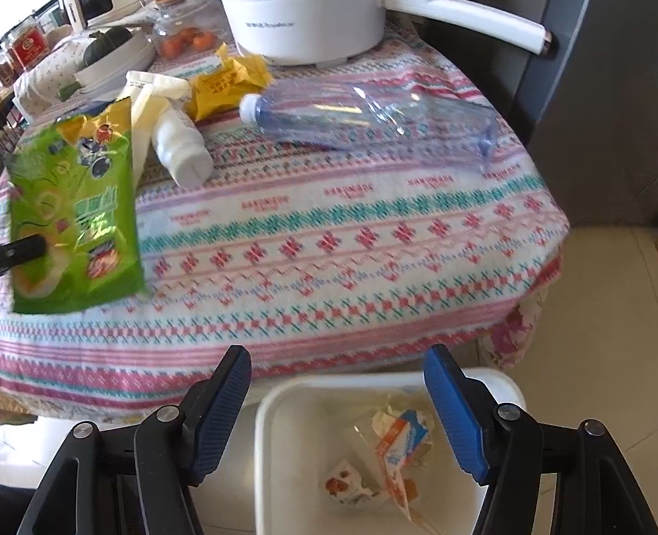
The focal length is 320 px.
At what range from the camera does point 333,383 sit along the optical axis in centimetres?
23.6

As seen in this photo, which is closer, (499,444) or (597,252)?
(499,444)

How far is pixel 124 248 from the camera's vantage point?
19.2 cm

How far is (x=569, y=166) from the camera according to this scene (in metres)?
0.378

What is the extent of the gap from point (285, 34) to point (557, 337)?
2.119 ft

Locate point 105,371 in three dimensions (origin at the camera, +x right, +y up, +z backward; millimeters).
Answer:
(-186, -86, -205)

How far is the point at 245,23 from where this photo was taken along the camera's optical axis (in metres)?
0.290

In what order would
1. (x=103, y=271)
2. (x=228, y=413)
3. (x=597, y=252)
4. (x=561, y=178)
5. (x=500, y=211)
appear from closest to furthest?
1. (x=228, y=413)
2. (x=103, y=271)
3. (x=500, y=211)
4. (x=561, y=178)
5. (x=597, y=252)

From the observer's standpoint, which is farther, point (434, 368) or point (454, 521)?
point (454, 521)

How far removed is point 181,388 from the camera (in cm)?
20.4

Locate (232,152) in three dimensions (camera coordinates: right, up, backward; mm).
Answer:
(-95, 112, -286)

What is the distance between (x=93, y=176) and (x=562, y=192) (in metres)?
0.651

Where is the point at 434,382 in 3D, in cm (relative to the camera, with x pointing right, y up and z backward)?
(3.7, -4.1, -10.3)

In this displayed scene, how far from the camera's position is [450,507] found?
0.924ft

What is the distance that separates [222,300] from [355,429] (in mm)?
298

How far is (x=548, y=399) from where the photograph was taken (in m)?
0.427

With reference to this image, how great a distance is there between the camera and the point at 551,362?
1.484 feet

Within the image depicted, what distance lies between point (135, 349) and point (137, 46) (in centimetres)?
49.4

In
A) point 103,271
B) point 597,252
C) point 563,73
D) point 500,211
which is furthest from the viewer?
point 597,252

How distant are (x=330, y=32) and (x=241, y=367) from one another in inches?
14.24

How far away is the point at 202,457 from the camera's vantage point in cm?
6.2

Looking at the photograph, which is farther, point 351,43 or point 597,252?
point 597,252

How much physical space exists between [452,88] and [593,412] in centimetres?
61.5
